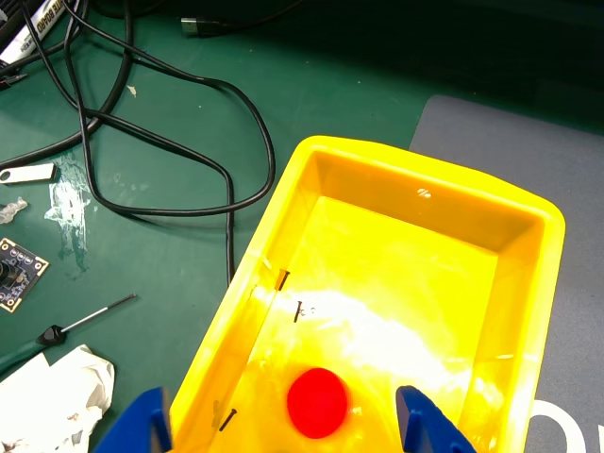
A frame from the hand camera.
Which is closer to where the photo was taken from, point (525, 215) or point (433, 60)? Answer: point (525, 215)
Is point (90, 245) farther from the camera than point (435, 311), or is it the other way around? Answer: point (90, 245)
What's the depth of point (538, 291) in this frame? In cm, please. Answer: about 14.2 centimeters
